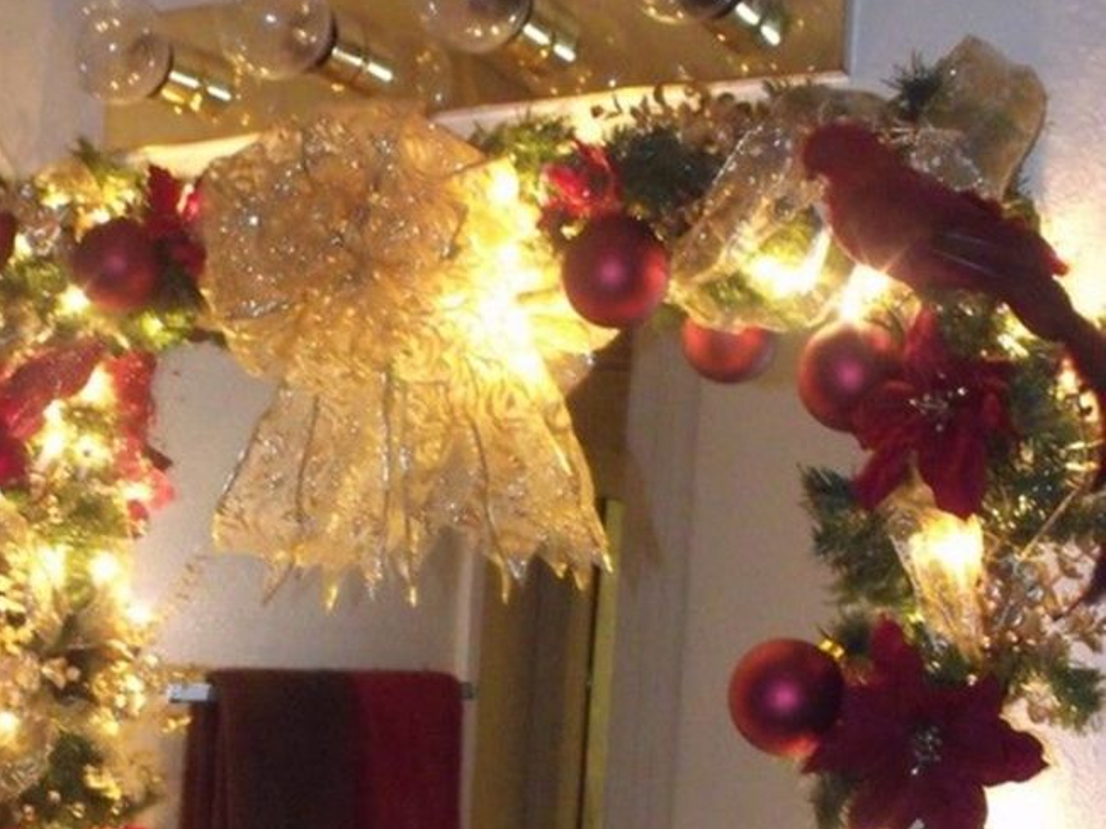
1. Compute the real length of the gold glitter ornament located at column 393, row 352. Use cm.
About 31.7cm.
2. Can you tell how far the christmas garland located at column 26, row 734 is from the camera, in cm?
Roughly 197.1cm.
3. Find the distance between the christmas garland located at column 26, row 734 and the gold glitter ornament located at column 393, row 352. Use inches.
Looks like 16.2in.
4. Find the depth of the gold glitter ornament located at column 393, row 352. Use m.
I'd estimate 1.774m.
